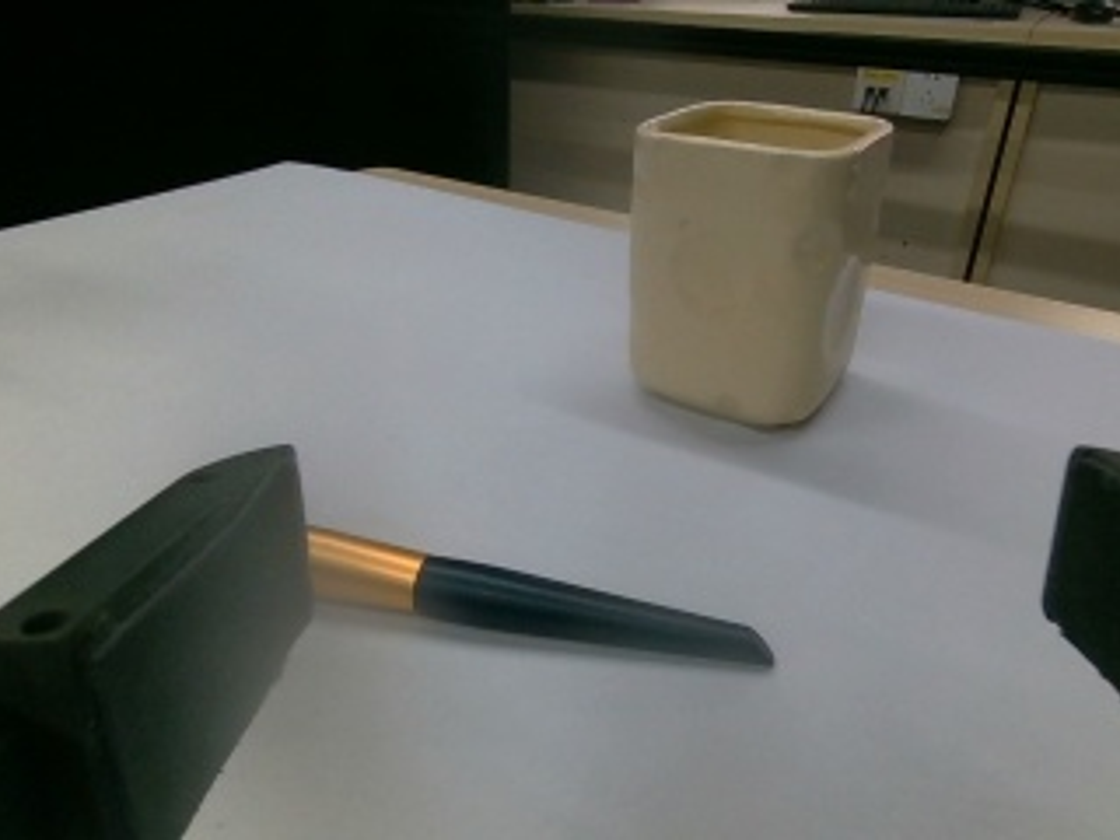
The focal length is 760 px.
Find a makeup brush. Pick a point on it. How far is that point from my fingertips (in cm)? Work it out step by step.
Where the fingertips would meet: at (667, 463), depth ~ 11.2 cm
Makeup brush: at (369, 572), depth ~ 21.1 cm
Ahead = object depth - fingertip depth = 21.1 - 11.2 = 9.9 cm
Right of the fingertips ~ -7.5 cm
Down from the fingertips ~ 3.6 cm
Total distance = sqrt(ahead**2 + right**2 + down**2) = sqrt(9.9**2 + (-7.5)**2 + 3.6**2) = 12.9 cm
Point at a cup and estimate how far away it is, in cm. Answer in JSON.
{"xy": [761, 176], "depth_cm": 24.9}
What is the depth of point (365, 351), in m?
0.36
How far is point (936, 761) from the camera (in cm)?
17.7
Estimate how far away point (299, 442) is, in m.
0.29
